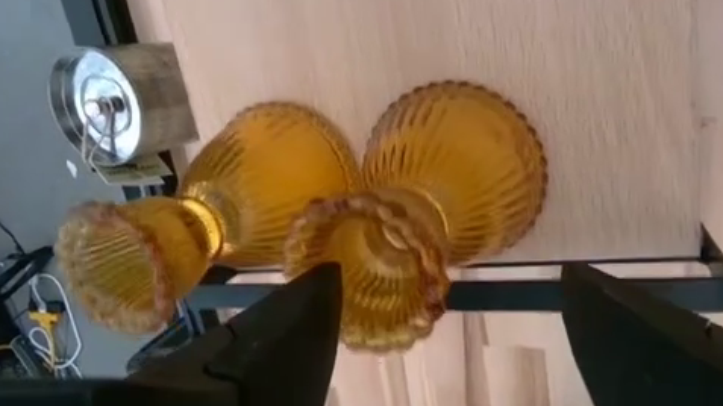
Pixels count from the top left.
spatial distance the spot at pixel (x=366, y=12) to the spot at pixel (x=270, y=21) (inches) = 1.6
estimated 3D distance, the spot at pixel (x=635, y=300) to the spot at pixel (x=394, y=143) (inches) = 3.9
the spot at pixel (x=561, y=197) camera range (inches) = 6.7
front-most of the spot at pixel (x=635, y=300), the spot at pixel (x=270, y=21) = spot at pixel (x=635, y=300)
